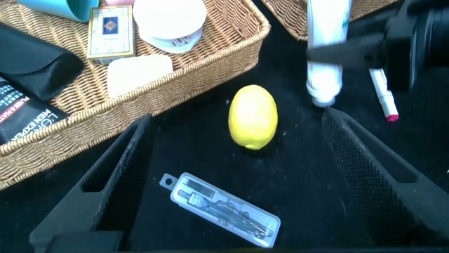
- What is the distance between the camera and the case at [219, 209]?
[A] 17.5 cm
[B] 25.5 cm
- [B] 25.5 cm
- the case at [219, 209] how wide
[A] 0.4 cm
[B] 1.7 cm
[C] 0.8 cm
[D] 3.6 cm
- [D] 3.6 cm
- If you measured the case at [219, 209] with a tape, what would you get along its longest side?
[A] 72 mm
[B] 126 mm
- [B] 126 mm
